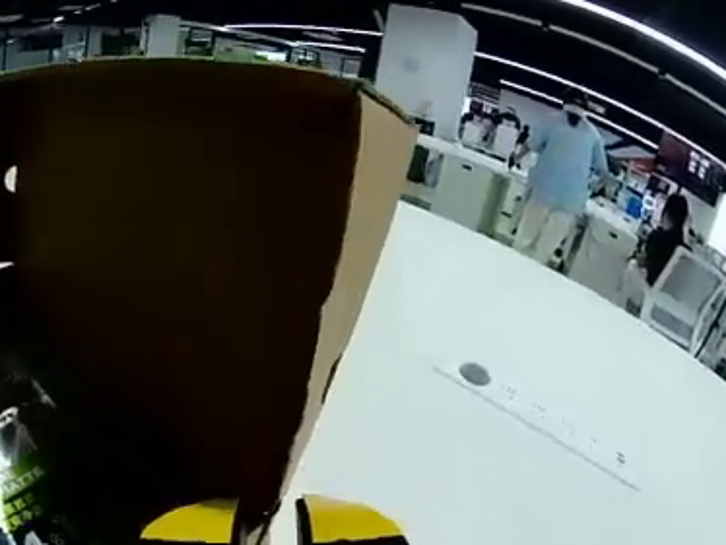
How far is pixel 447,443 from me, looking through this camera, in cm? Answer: 33.5
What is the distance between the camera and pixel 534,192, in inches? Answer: 98.0
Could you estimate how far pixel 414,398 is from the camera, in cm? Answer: 37.9
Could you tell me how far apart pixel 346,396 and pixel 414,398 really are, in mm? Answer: 69
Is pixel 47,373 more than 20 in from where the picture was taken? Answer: no
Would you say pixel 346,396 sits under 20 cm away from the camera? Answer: no
